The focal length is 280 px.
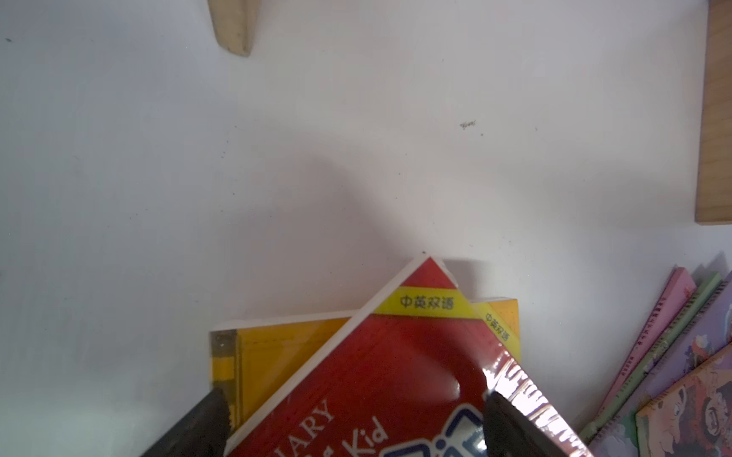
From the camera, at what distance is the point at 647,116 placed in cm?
24.0

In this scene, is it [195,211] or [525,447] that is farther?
[195,211]

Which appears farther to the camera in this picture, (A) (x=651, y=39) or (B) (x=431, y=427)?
(A) (x=651, y=39)

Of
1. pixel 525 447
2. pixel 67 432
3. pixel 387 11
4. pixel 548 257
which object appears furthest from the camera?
pixel 548 257

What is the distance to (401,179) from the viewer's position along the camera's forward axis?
0.157 m

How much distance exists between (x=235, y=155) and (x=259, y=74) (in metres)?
0.039

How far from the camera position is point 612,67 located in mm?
229

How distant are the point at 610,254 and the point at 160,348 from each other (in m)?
0.285

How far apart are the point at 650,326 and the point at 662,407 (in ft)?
0.175

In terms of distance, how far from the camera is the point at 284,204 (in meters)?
0.135

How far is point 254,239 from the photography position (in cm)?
12.9

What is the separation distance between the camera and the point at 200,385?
119mm

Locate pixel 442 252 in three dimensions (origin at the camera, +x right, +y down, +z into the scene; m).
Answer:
(0.043, 0.014, 0.162)

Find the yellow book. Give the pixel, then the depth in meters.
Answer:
(278, 355), 0.107 meters

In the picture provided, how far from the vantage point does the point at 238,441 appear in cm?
9.1

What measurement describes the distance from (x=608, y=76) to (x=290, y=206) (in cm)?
25.7

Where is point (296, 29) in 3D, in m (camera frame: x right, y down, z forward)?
(-0.035, -0.092, 0.144)

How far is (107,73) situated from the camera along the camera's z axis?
11.5 cm
